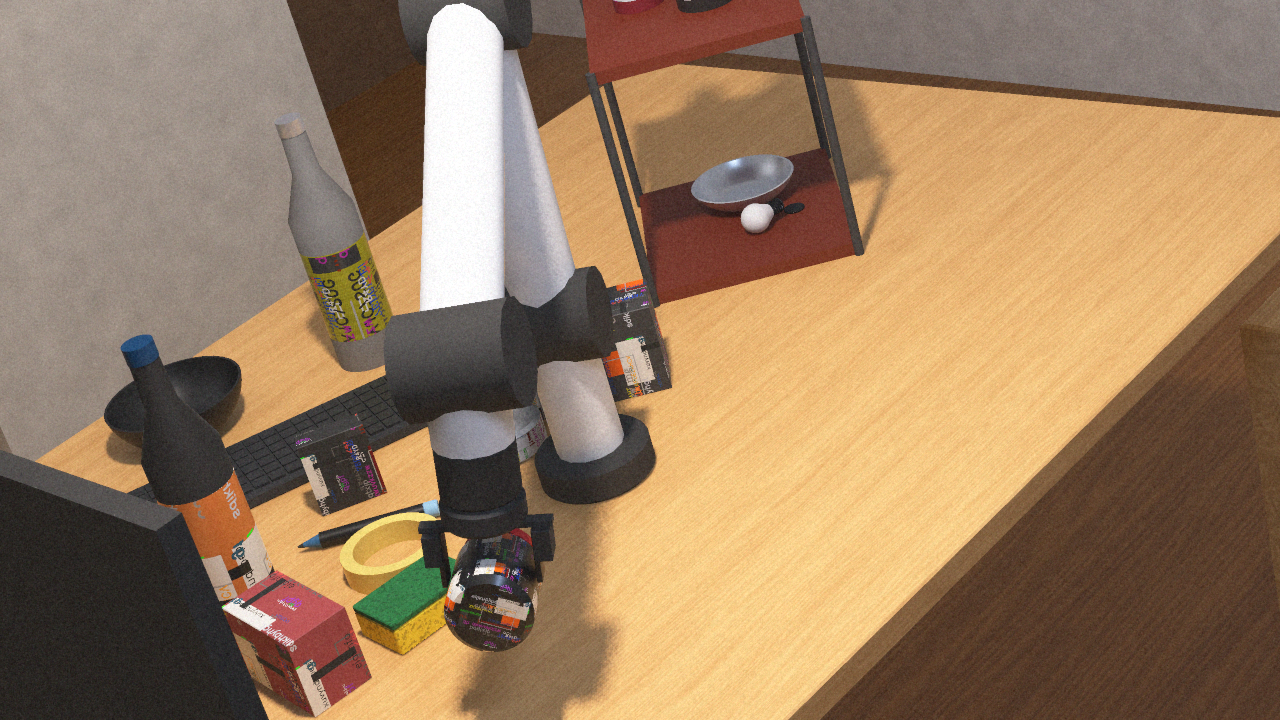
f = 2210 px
- From the jar at pixel (493, 592), how far is the spot at pixel (986, 16)?
- 3.49 m
- What is the distance between the camera and the bottle at pixel (195, 477)?
- 2.01 m
- Estimate how far the box at pixel (297, 642) lies from the sponge at pixel (405, 607) in the physical scene.
- 0.12 m
- Next: the spot at pixel (452, 133) or the spot at pixel (617, 294), which is closer to the camera?
- the spot at pixel (452, 133)
- is the camera less than 0.84 m away from the jar at pixel (493, 592)
Reply YES or NO.
- NO
- Which has the larger distance to the camera, the box at pixel (297, 642) or the spot at pixel (986, 16)?
- the spot at pixel (986, 16)
